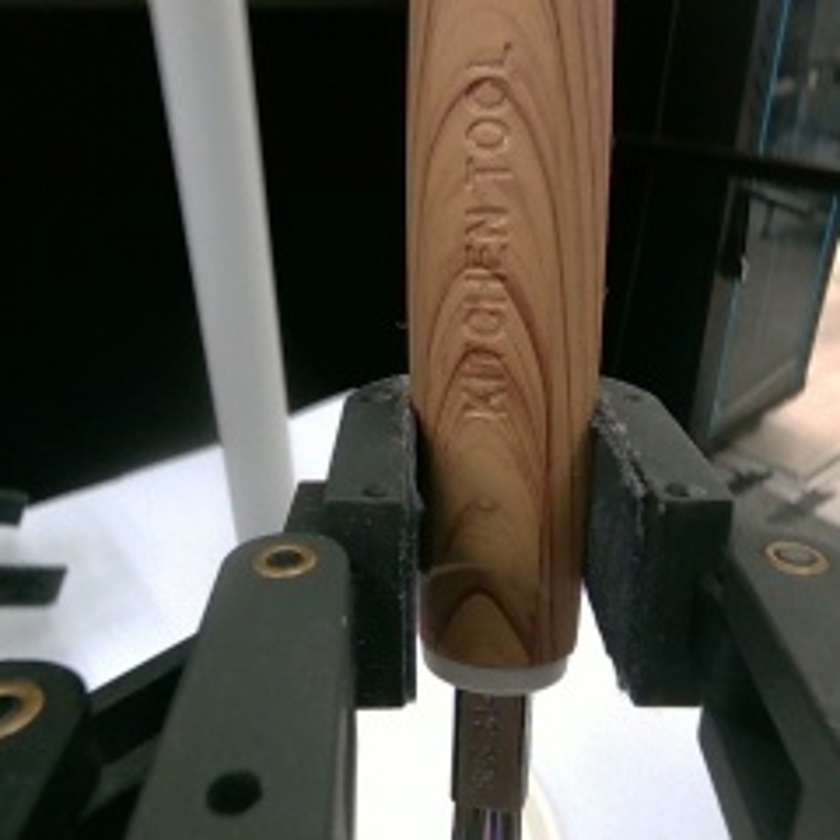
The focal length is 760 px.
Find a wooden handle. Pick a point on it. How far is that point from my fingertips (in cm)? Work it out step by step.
Where the fingertips would meet: at (510, 463), depth ≈ 11.2 cm
Wooden handle: at (509, 316), depth ≈ 8.5 cm
Ahead = object depth - fingertip depth = 8.5 - 11.2 = -2.7 cm
Right of the fingertips ≈ -0.2 cm
Down from the fingertips ≈ -1.8 cm
Total distance = √(ahead² + right² + down²) = √((-2.7)² + (-0.2)² + (-1.8)²) = 3.3 cm
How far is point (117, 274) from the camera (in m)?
1.16
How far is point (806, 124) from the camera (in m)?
1.56
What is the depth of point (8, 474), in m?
1.17
